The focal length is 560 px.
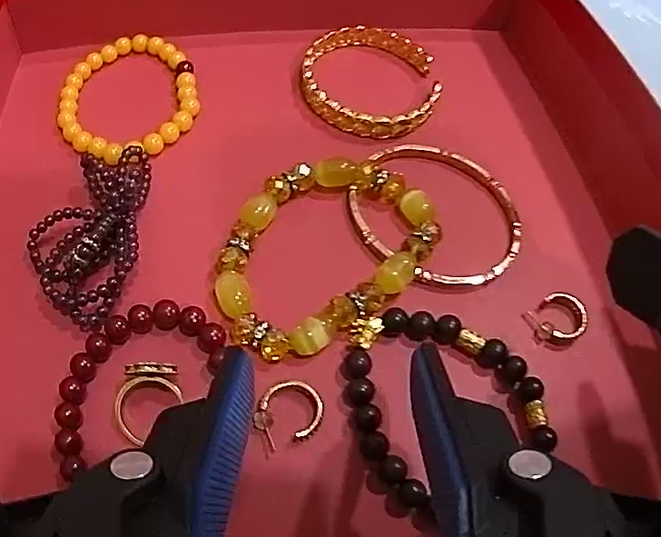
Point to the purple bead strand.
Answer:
[89,242]

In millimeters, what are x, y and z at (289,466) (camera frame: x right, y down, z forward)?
(-11, 52, 141)

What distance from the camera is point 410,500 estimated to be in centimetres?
13.4

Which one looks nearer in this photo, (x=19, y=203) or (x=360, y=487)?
(x=360, y=487)

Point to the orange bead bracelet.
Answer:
[130, 96]

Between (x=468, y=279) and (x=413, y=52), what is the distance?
0.11 m

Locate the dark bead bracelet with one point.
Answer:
(498,360)

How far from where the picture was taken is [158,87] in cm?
20.4

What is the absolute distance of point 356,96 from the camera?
211 mm

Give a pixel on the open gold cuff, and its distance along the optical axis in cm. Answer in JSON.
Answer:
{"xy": [370, 83], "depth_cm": 21.6}

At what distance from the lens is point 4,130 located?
7.33 inches

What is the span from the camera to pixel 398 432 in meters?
0.15

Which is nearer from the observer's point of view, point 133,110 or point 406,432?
point 406,432

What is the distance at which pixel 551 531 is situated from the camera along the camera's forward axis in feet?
0.21

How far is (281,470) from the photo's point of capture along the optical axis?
0.14 metres

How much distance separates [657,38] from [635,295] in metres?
0.25

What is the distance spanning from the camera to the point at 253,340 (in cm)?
15.3

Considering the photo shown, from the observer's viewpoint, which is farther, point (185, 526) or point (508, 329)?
point (508, 329)

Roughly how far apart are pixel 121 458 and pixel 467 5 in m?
0.23

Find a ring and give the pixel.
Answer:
(148, 392)

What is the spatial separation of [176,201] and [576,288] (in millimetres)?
137

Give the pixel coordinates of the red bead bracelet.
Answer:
(84, 372)

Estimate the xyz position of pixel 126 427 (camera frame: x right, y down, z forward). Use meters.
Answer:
(-0.054, 0.043, 0.139)
